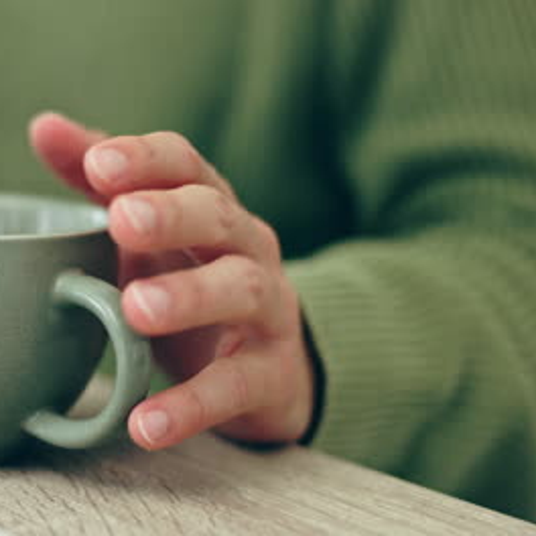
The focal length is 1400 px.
**At what distance from the camera does the mug handle located at (124,366) appear in mm? Format: JSON**
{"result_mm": 441}

**i need the depth for the surface at (516,384)
I need it in mm. Format: JSON**
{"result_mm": 604}

**How far is the surface at (252,242) from where the picture was taken in mm? Format: JSON**
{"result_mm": 493}

**The surface at (392,285) vs the surface at (145,167): is the first one farther from the camera? Format: JSON**
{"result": true}

**Quick check: how far is the surface at (516,384) from the mug handle located at (124,366) in mm? Format: JSON**
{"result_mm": 238}

**need distance the surface at (145,167) to the surface at (252,242)
I need it in mm. Format: JSON**
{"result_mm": 52}

